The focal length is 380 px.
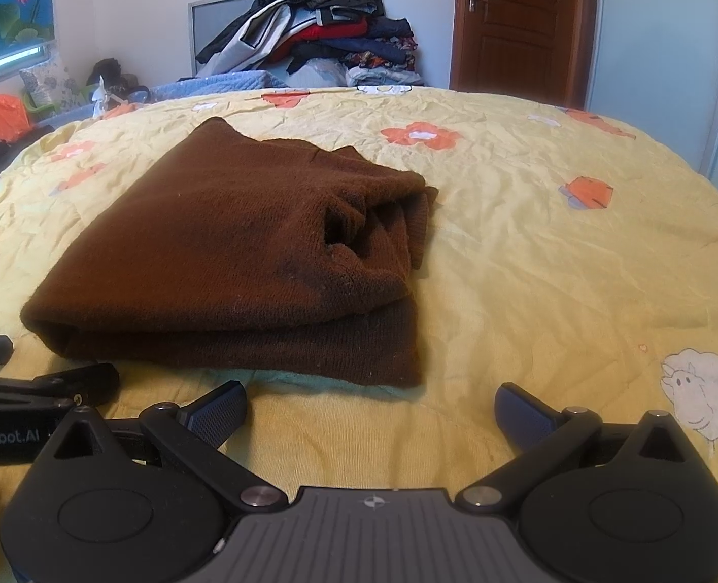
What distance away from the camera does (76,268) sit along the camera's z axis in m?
0.158

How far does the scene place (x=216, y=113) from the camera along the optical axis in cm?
52.2

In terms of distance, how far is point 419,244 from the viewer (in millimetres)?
212

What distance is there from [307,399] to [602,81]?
4.971ft

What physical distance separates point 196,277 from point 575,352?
0.571 feet

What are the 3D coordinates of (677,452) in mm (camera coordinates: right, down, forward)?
(73, 37, 57)

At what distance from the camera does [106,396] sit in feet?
0.439

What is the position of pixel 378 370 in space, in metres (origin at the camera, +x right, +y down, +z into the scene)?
(0.007, 0.029, 0.139)

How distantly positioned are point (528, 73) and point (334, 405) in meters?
2.667

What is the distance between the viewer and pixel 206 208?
176 millimetres

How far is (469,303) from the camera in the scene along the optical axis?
185 millimetres

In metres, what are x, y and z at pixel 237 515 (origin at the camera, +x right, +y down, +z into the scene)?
(-0.021, 0.038, 0.054)

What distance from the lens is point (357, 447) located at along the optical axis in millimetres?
127

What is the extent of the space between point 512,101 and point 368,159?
458mm

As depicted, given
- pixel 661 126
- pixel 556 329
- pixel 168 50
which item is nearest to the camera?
pixel 556 329

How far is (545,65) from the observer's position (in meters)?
1.977

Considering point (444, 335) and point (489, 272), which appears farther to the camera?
point (489, 272)

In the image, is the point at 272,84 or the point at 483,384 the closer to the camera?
the point at 483,384

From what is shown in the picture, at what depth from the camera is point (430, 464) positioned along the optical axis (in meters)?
0.121

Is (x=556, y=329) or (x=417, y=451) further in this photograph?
(x=556, y=329)

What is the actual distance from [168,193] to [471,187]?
0.228m

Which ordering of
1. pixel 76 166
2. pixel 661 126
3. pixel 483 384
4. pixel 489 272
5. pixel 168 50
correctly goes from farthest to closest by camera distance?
pixel 168 50 > pixel 661 126 > pixel 76 166 > pixel 489 272 > pixel 483 384

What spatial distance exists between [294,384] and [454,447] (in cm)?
6.8
